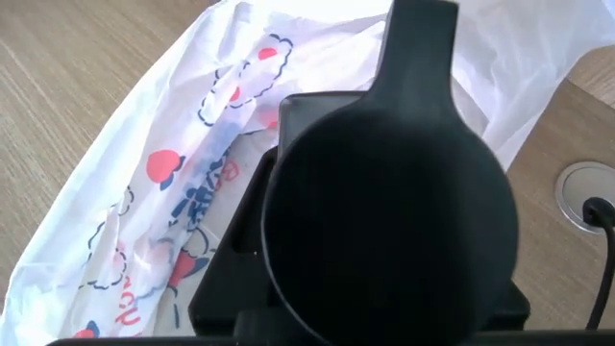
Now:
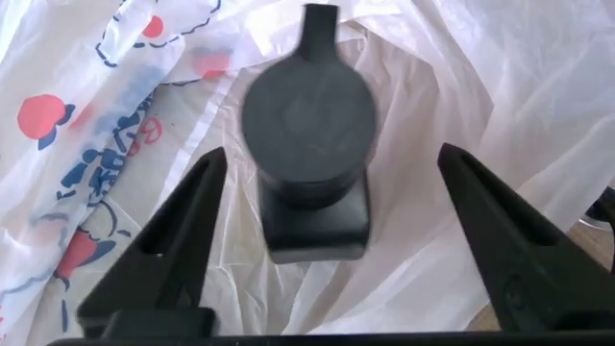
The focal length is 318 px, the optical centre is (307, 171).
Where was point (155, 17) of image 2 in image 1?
[237, 87]
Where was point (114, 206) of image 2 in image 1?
[206, 230]
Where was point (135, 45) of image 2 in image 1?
[223, 109]
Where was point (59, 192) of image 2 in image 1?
[169, 221]
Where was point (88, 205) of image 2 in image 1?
[188, 230]
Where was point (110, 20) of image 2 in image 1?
[208, 93]
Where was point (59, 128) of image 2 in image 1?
[175, 173]
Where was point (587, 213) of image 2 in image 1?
[585, 221]
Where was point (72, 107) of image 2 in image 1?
[184, 157]
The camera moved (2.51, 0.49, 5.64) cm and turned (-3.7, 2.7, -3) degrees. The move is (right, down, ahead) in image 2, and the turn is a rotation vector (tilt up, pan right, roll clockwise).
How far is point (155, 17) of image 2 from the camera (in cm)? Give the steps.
Match in image 1: (237, 87)
Lens distortion: small
Corrected for the turn = (237, 87) rotated by (3.7, -2.7, 3) degrees = (225, 59)
Disparity in x = 225 − 155 = 70 px
Pixels from centre = 225 − 307 = -82 px
Depth = (focal length × move right − pixels from centre × move ahead) ÷ disparity = (318 × 2.51 − (-82) × 5.64) ÷ 70 = (798.18 − (-462.48)) ÷ 70 = 1260.66 ÷ 70 = 18.0 cm
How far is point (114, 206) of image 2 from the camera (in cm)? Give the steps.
Match in image 1: (206, 230)
Lens distortion: small
Corrected for the turn = (206, 230) rotated by (3.7, -2.7, 3) degrees = (188, 204)
Disparity in x = 188 − 114 = 74 px
Pixels from centre = 188 − 307 = -119 px
Depth = (focal length × move right − pixels from centre × move ahead) ÷ disparity = (318 × 2.51 − (-119) × 5.64) ÷ 74 = (798.18 − (-671.16)) ÷ 74 = 1469.34 ÷ 74 = 19.9 cm
